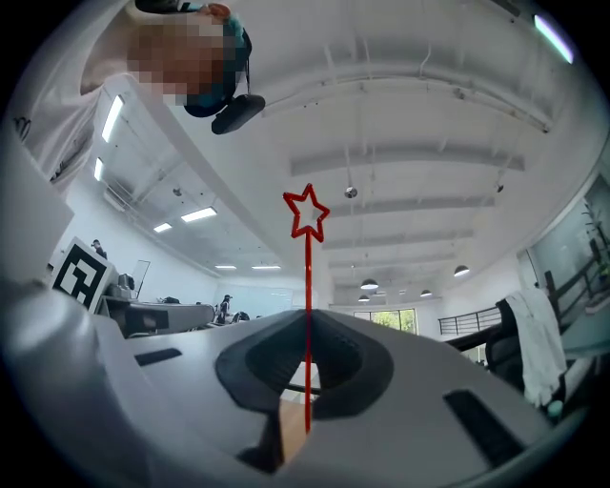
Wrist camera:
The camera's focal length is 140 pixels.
At what distance from the camera does the star stick @ [307, 218] appear? Report lengths in cm. No need to be exact.
=> 372 centimetres.
Say whether the surface at [193, 295] is located less than 320 centimetres from the camera that shot this.
=> No.
Can you tell how far the surface at [179, 287] is from the camera? Report lengths in cm. No need to be exact.
=> 501 centimetres.
How much distance separates the camera from the surface at [381, 175]? Report lengths in cm. No need to be exact.
=> 260 centimetres.
Please compute the straight-line distance between the surface at [179, 287] and the star stick @ [307, 218]. Report lengths in cm. No need to be exact.
=> 649 centimetres.
Which of the surface at [249, 238] and the surface at [428, 281] is the camera farther from?
=> The surface at [428, 281].
Estimate, in the real 3D scene, the distance from the surface at [249, 238] to the surface at [381, 175]. Report lengths in cm. No need to be exact.
=> 474 centimetres.
